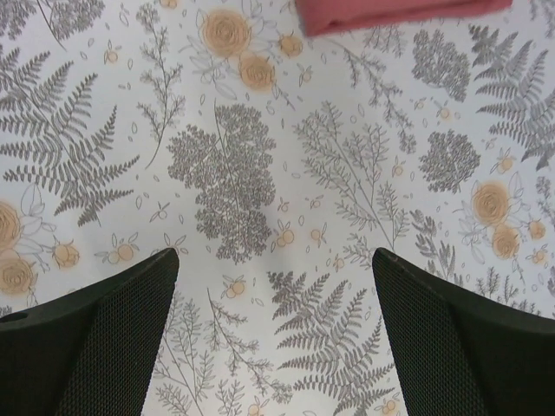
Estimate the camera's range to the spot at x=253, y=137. The spot at x=253, y=137 sits about 0.287 meters away.
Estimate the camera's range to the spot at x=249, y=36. The spot at x=249, y=36 sits about 0.287 meters away.
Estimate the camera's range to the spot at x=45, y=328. The spot at x=45, y=328 sits about 0.066 meters away.
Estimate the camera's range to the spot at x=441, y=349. The spot at x=441, y=349 sits about 0.087 meters away.
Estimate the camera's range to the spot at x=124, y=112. The spot at x=124, y=112 sits about 0.270 meters away.
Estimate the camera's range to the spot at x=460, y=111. The spot at x=460, y=111 sits about 0.319 meters away.
